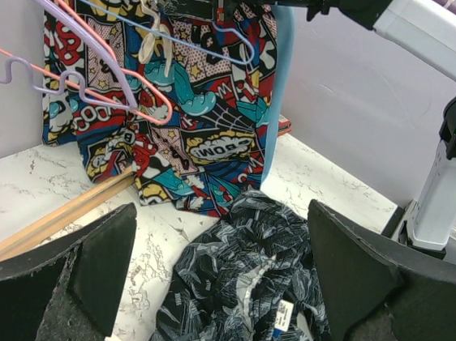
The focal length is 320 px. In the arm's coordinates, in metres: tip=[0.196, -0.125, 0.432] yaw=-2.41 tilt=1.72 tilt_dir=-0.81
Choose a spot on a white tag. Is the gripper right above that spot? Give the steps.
White tag: pixel (286, 307)
Spot straight below the gripper: below the image
Error right in the image: about 0.175 m
Error up in the image: about 0.139 m
Image right, in the arm's axes = (cos(yaw), sin(yaw)) = (cos(-2.41), sin(-2.41)) = (-0.744, -0.668)
Image up, in the arm's axes = (-sin(yaw), cos(yaw)) = (0.668, -0.744)
Move = error right * image right + error up * image up = 0.175 * (-0.744, -0.668) + 0.139 * (0.668, -0.744) = (-0.037, -0.220) m
New position = tip + move = (0.196, -0.125) + (-0.037, -0.220) = (0.159, -0.345) m
Distance to move = sqrt((-0.037)^2 + (-0.220)^2) = 0.223 m
Lined up (within 0.02 m)? 0.223 >= 0.02, so no
